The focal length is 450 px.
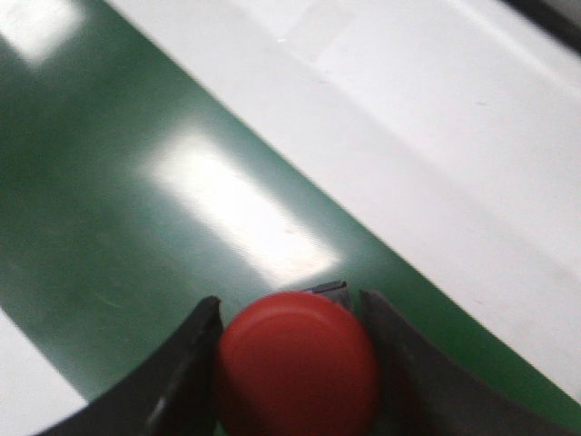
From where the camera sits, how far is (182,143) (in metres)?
0.233

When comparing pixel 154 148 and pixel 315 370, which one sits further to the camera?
pixel 154 148

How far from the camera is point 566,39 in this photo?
30.8 cm

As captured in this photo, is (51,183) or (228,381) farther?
(51,183)

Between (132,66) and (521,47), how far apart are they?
25.5 centimetres

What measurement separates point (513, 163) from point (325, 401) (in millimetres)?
258

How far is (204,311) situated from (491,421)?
0.062 metres

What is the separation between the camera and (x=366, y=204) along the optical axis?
291 mm

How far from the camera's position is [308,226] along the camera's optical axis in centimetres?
22.0

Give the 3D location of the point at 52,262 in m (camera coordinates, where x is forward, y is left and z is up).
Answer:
(0.224, 0.117, -0.028)

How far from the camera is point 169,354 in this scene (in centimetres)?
8.4

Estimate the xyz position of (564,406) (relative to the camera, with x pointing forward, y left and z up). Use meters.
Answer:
(0.197, -0.121, -0.087)

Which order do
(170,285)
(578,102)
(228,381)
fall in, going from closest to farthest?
1. (228,381)
2. (170,285)
3. (578,102)

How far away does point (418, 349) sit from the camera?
8.4 centimetres

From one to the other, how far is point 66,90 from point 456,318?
0.229 m

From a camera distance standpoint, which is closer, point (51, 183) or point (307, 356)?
point (307, 356)

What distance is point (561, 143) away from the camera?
0.295m

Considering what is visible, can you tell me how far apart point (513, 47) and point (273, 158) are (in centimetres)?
20.1

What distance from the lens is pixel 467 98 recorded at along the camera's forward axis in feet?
1.001

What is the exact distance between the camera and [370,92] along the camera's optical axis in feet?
1.017

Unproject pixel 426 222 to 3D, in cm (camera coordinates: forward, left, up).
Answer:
(28.8, -8.9, -0.9)

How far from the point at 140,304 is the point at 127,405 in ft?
0.516

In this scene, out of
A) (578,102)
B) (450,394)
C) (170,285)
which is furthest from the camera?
(578,102)
